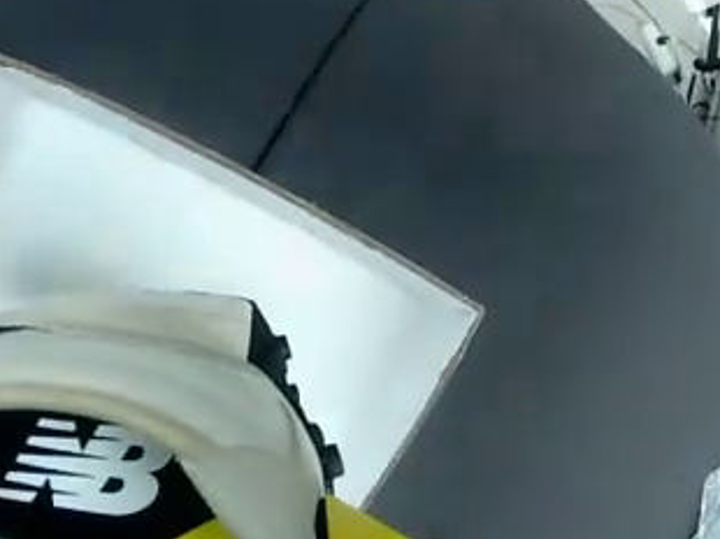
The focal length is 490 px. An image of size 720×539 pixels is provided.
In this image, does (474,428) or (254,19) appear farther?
(474,428)

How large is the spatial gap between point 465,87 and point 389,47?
0.246 feet

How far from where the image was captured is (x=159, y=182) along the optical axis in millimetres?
356

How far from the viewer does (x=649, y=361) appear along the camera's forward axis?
1.630 ft

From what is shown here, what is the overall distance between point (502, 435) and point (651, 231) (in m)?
0.278

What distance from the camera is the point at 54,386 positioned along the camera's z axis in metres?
0.086

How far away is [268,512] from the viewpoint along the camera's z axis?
0.085 metres

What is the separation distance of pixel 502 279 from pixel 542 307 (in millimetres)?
54

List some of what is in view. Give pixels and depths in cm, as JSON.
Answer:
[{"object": "open white shoebox", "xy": [207, 268], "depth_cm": 37.3}]

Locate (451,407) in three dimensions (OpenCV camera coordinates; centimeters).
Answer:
(8.7, 12.5, 43.7)

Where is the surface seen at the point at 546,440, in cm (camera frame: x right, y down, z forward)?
(20.4, 17.3, 47.1)

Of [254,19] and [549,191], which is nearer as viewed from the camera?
[254,19]

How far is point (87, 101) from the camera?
25.3cm

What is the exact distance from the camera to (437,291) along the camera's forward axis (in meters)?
0.315

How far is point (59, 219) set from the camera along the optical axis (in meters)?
0.337

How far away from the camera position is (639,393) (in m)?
0.500

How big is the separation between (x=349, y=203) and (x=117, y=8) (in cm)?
26.0

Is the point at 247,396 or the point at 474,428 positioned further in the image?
the point at 474,428
